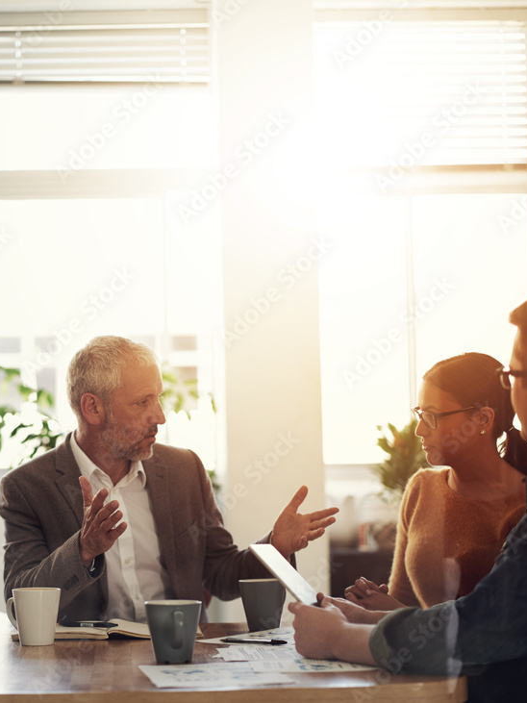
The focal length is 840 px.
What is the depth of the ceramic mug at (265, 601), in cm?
170.2
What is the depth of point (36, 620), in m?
1.55
